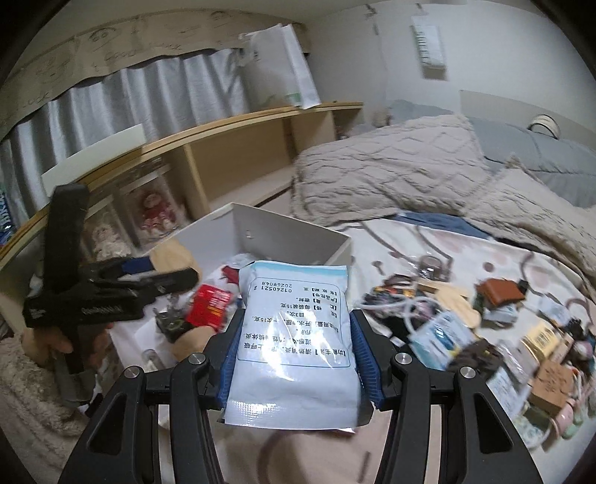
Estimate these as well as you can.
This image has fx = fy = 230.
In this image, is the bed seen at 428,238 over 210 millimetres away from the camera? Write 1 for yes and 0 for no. 1
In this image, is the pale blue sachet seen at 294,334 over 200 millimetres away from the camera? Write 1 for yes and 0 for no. 0
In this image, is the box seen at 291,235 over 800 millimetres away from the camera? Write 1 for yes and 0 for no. 0
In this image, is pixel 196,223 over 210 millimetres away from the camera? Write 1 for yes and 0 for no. 1
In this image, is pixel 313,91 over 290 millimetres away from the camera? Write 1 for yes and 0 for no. 1
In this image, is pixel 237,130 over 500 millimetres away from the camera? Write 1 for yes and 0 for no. 1
